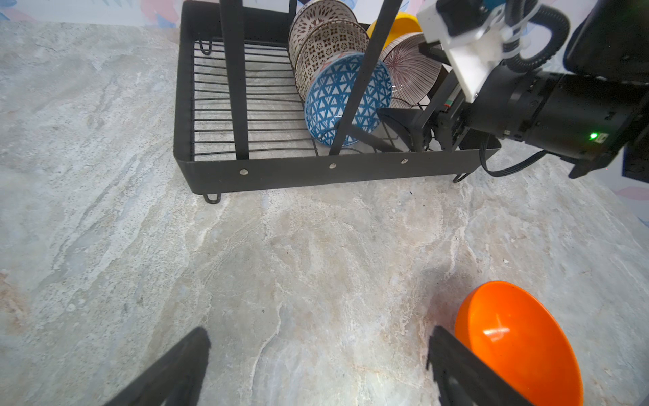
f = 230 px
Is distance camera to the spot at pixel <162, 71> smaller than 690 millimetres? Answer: yes
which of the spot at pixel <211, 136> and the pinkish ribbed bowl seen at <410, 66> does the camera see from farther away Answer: the pinkish ribbed bowl seen at <410, 66>
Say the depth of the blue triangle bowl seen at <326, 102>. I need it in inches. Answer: approximately 11.3 inches
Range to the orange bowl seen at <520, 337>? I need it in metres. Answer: approximately 0.242 metres
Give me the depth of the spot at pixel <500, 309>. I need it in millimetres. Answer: approximately 242 millimetres
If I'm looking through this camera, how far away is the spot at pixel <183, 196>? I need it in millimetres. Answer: approximately 264 millimetres
